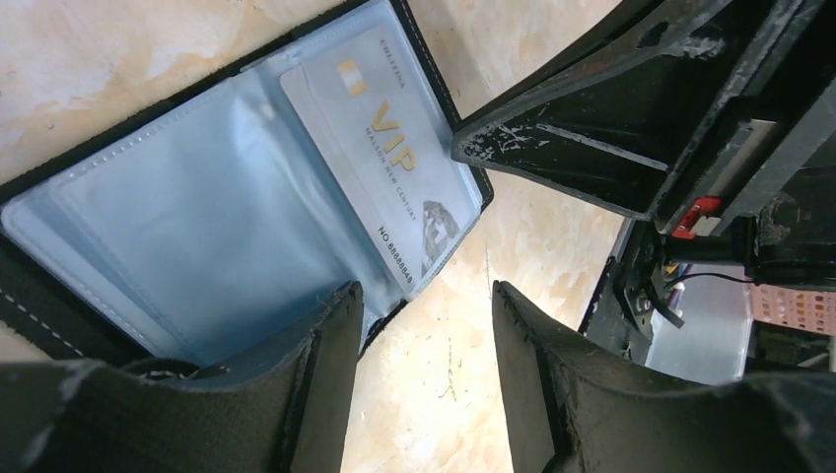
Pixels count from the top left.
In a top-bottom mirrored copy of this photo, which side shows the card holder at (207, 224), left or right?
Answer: Left.
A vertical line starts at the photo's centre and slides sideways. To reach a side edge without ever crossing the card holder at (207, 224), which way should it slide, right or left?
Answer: Right.
